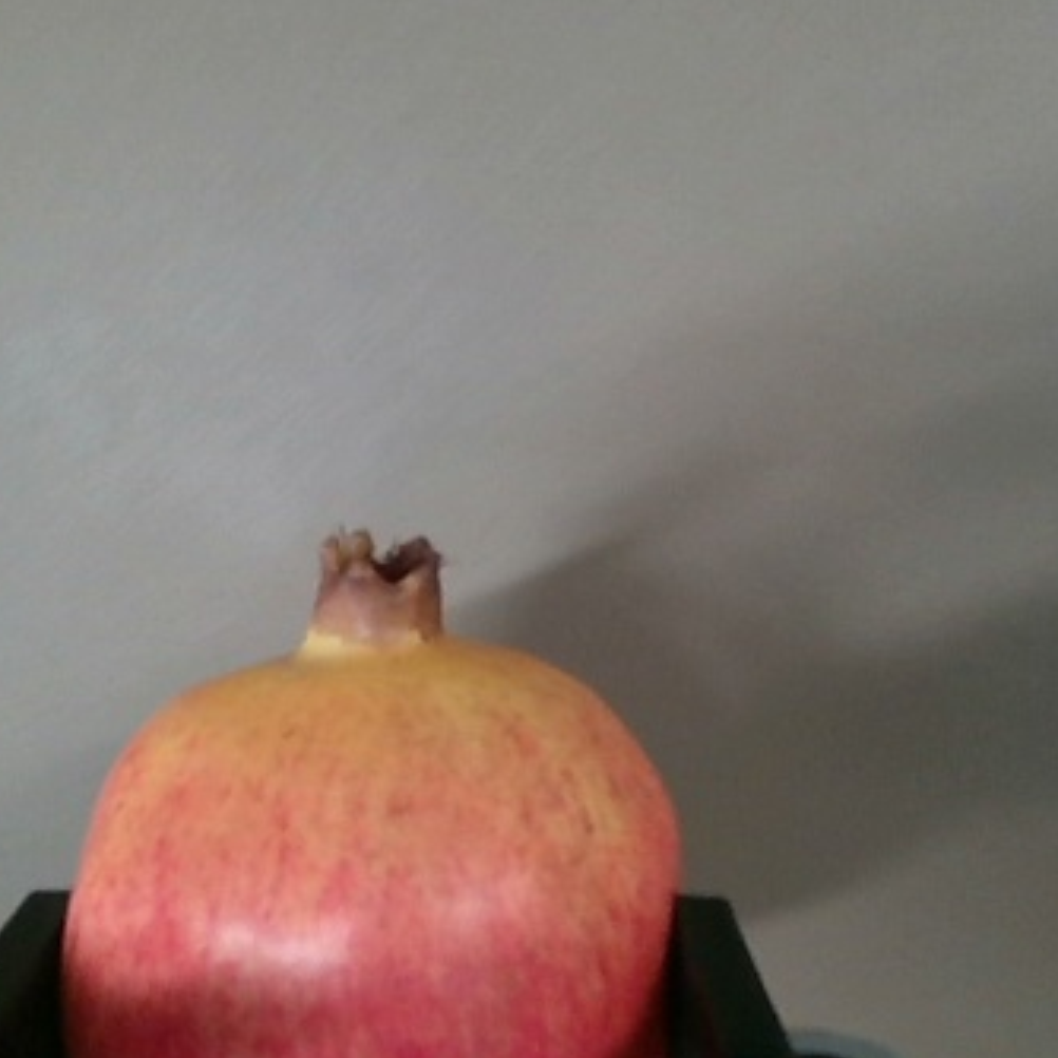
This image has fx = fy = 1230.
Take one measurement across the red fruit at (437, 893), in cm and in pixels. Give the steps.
Physical size ≈ 6.8 cm
Endpoints: (74, 893), (673, 893)
Apparent size = 673 − 74 = 599 px
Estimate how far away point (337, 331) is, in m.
0.236
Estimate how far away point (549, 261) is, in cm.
22.8
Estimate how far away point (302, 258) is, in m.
0.236
